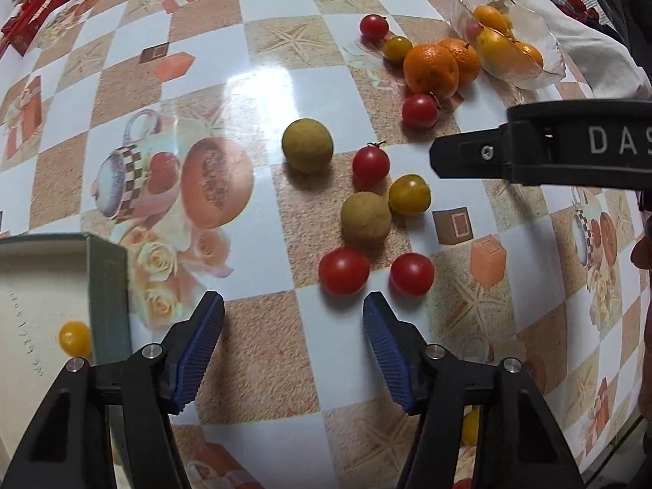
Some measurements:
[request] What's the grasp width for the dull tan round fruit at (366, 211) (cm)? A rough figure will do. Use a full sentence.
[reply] The real width of the dull tan round fruit at (366, 211) is roughly 2 cm.
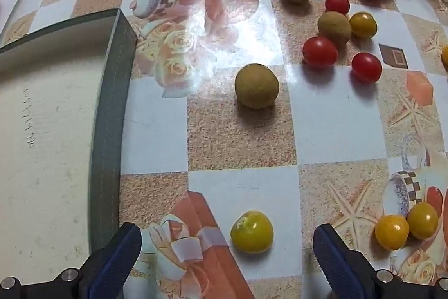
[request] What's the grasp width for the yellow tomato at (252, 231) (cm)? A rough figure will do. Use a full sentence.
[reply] The real width of the yellow tomato at (252, 231) is roughly 2 cm.
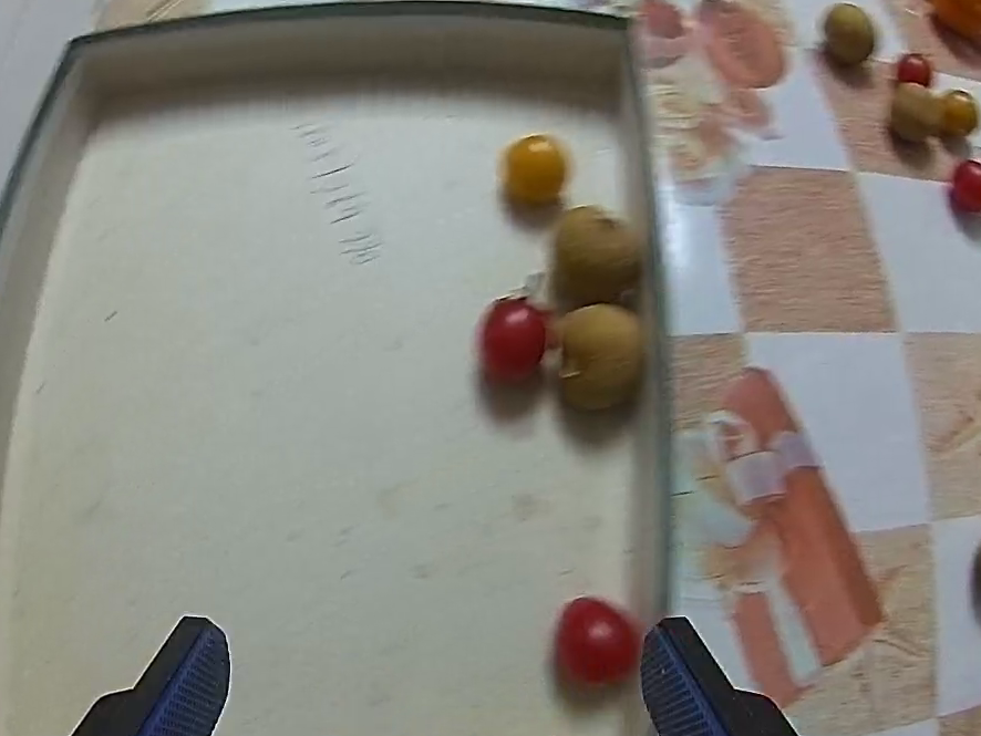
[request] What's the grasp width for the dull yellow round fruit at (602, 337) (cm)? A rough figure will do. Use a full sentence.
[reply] The real width of the dull yellow round fruit at (602, 337) is roughly 2 cm.
